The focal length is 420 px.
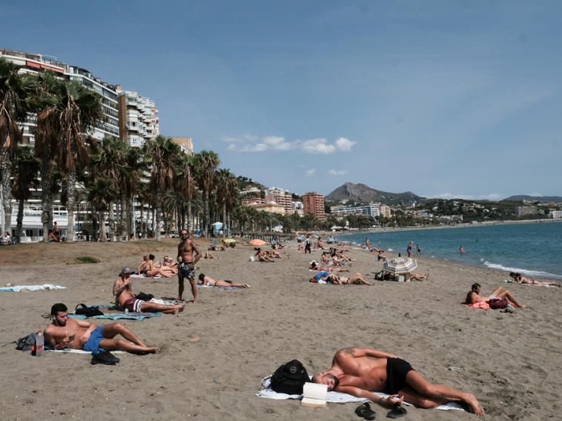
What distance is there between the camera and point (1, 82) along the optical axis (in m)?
22.8

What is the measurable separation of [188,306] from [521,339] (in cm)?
696

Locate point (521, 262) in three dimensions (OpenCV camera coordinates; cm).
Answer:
(1885, 405, 3326)

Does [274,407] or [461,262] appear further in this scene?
[461,262]

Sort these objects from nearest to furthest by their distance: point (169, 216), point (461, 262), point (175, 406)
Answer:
point (175, 406) < point (461, 262) < point (169, 216)

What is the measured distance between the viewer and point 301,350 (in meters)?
6.70

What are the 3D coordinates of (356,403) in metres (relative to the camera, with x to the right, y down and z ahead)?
(0.83, 2.13, 4.66)

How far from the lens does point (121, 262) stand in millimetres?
22228

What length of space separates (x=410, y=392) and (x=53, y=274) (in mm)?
15702

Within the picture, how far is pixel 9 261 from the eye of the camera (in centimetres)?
1899

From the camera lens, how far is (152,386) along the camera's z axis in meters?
4.80

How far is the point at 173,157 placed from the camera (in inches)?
1572

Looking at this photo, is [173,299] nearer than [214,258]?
Yes

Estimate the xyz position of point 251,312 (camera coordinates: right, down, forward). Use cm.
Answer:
(-66, 232, 950)

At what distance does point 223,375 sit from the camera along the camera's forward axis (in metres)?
5.37

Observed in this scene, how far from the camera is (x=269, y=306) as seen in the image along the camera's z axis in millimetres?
10528

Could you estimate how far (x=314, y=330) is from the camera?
8.02 m

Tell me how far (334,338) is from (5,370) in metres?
4.96

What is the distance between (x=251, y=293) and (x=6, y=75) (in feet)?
65.5

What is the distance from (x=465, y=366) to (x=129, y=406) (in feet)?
15.4

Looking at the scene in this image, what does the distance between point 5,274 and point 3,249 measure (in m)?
5.68

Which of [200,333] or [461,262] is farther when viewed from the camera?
[461,262]

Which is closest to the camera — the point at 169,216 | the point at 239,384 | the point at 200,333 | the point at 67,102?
the point at 239,384
